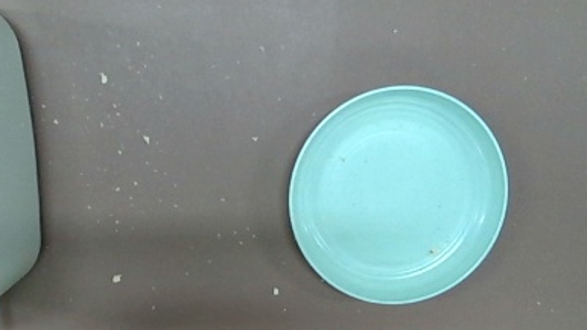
Q: If the photo were mistakenly rotated 180 degrees and then flipped left-to-right, which side of centre would the plate at (399, 186) be on, right or left?
A: right
Q: Which side, left or right, should the arm veer to deliberately nudge the plate at (399, 186)?
A: right
